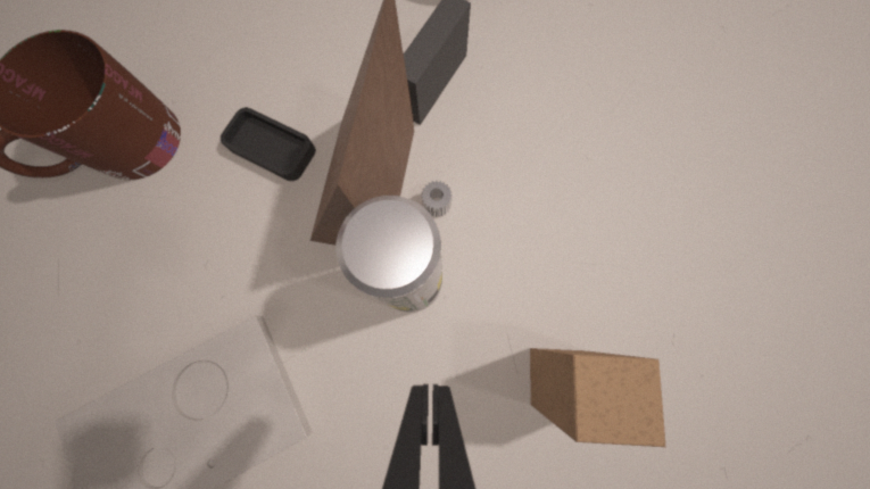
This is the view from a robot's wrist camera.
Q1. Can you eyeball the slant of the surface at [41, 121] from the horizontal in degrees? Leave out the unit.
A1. 88

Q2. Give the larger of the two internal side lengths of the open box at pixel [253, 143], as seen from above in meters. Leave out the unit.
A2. 0.070

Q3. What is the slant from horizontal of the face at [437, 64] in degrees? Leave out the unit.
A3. 89

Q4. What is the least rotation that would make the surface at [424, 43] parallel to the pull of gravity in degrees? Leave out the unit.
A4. 90

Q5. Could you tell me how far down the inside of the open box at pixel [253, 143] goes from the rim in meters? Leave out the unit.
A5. 0.011

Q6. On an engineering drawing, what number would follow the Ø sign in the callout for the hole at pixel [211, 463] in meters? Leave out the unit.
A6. 0.007

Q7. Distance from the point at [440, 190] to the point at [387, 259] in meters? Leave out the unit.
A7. 0.142

